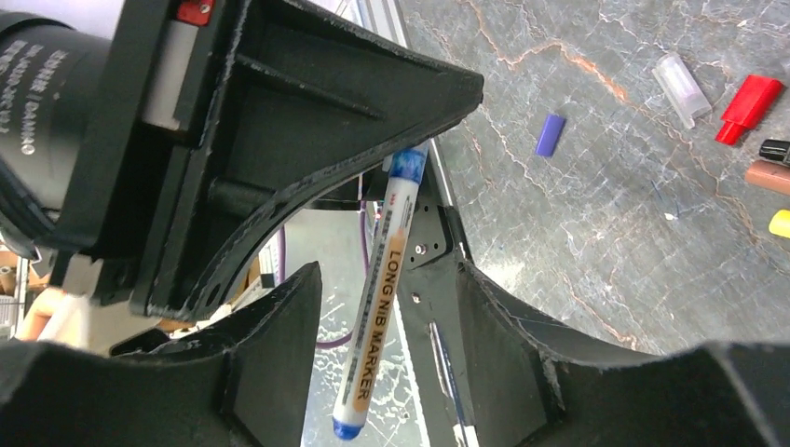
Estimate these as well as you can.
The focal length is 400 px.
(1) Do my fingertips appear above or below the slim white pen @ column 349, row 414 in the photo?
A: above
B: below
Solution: A: above
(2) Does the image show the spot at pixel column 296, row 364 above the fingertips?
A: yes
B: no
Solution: B: no
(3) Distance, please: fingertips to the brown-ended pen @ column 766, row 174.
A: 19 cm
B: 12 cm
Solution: A: 19 cm
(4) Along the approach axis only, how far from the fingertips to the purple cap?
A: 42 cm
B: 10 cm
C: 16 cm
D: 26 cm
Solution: C: 16 cm
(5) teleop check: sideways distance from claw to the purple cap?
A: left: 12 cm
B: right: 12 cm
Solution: B: right: 12 cm
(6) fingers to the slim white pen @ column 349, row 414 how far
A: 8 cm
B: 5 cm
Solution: B: 5 cm
